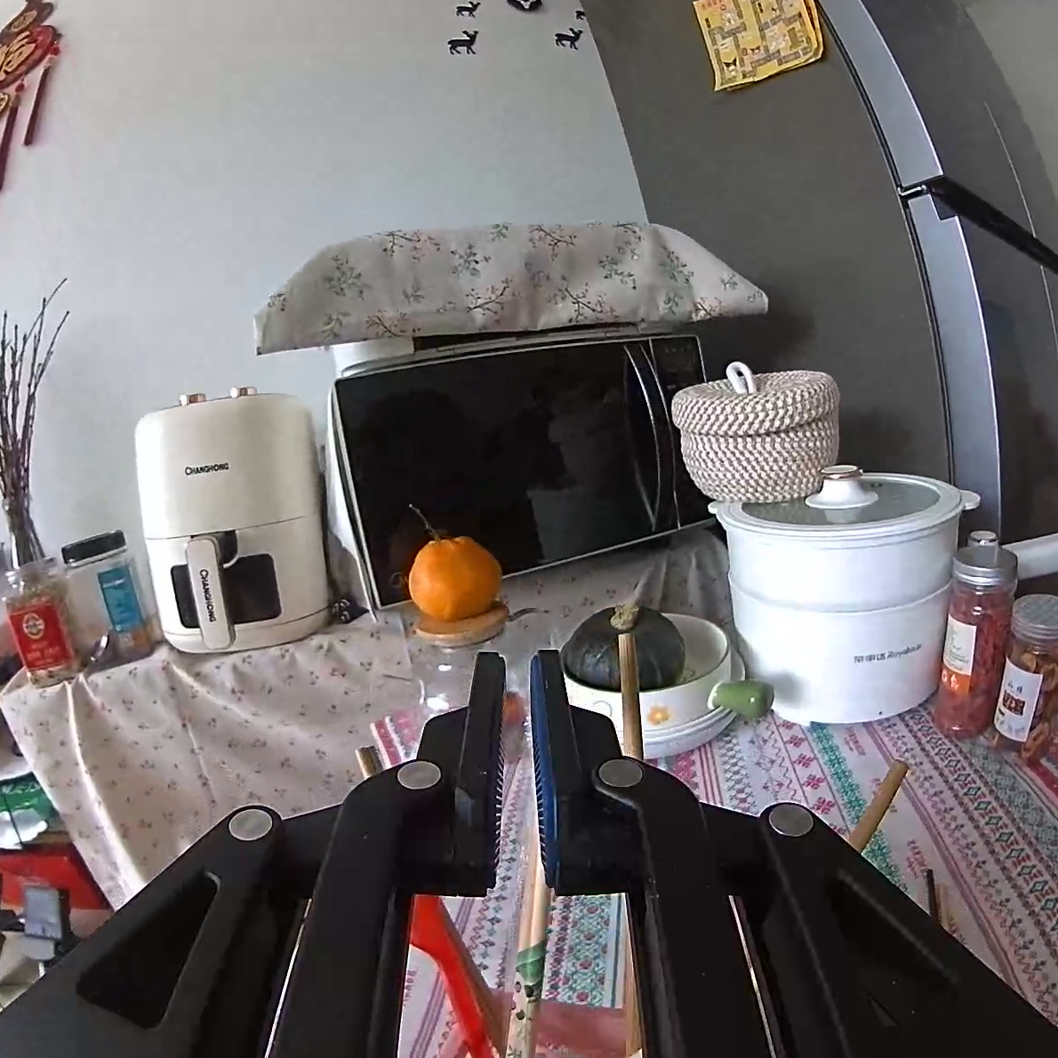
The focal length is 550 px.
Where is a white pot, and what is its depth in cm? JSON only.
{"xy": [837, 605], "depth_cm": 35.9}
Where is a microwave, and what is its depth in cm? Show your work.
Position in the image: (517, 472)
Edge pixels: (495, 338), (548, 564)
Size in the image = √((548 − 495)² + (564 − 338)²) = 232 px
Actual size ≈ 25.9 cm
Distance from the camera = focal length × actual size ÷ size in the image = 550 × 25.9 ÷ 232 = 61.4 cm
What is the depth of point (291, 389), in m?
0.80
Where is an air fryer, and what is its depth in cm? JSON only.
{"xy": [233, 516], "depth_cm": 54.4}
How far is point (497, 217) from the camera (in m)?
0.87
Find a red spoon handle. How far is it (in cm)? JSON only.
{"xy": [445, 965], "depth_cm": 13.1}
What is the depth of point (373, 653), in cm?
60.3
